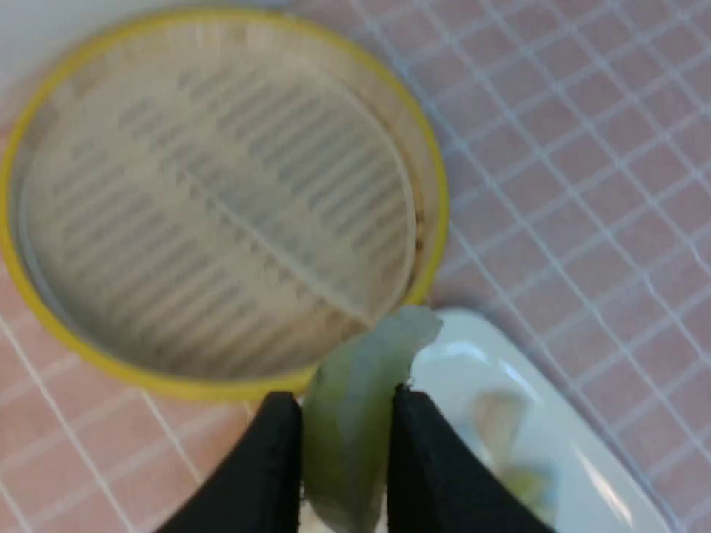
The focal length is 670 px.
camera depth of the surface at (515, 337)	45.7cm
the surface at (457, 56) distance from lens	51.8cm
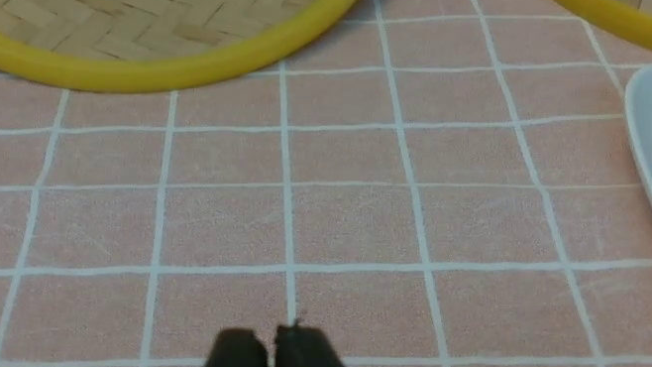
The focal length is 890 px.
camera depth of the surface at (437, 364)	28.2cm
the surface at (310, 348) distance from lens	10.8cm
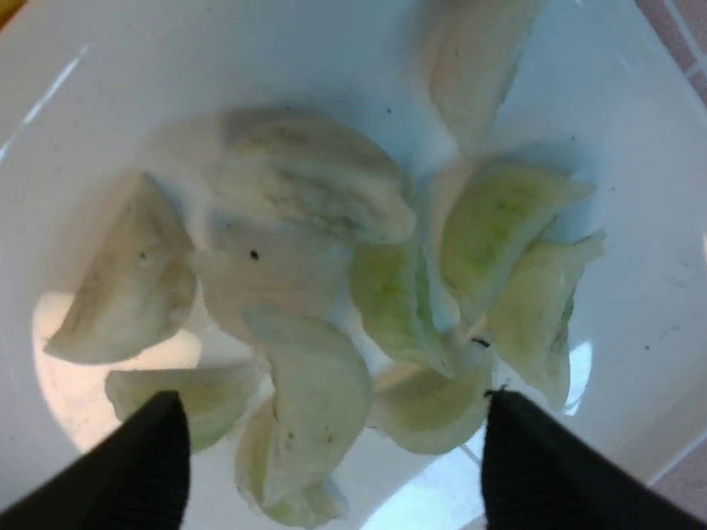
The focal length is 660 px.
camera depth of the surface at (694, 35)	21.6cm
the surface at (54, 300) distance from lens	18.5cm
